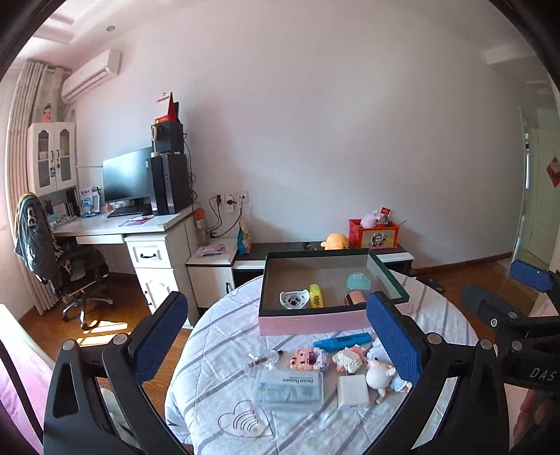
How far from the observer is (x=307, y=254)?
1.809 feet

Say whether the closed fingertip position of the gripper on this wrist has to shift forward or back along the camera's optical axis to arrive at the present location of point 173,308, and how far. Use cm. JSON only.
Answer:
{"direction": "back", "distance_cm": 4.0}

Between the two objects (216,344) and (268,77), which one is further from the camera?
(268,77)

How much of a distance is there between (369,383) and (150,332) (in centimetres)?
27.9

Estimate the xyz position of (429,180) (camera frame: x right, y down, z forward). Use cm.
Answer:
(126.6, -40.9, 141.1)

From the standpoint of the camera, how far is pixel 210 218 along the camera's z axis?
1519mm

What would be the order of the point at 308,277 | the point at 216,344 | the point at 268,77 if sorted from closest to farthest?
the point at 216,344 < the point at 308,277 < the point at 268,77

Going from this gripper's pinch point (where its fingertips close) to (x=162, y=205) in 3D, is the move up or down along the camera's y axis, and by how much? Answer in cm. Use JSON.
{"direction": "up", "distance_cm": 18.8}

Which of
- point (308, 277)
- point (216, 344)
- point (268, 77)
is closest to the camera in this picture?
point (216, 344)

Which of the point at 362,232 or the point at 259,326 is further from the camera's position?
the point at 362,232

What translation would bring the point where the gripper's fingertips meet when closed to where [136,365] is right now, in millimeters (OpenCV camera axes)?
(-52, 16, -74)

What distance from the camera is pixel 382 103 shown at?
4.139ft

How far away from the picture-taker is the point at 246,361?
291mm

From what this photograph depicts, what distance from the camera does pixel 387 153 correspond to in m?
1.370

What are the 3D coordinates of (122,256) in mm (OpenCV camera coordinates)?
(-1486, 251, 1704)

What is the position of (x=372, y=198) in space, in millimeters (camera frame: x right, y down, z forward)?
(717, -234, 1473)

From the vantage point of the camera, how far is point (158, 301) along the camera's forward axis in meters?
1.160

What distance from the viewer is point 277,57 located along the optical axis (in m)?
1.189

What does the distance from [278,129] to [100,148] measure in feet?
5.327

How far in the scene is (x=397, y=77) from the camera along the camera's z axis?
3.868ft

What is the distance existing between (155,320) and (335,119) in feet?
5.099

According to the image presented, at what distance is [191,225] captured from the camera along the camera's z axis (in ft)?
4.467

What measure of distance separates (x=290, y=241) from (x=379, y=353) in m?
1.338

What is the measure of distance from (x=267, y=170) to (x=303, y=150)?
11.06 inches

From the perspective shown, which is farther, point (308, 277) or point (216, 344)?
point (308, 277)

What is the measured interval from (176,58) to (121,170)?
0.991 metres

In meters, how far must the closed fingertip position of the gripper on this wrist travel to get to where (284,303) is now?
0.261
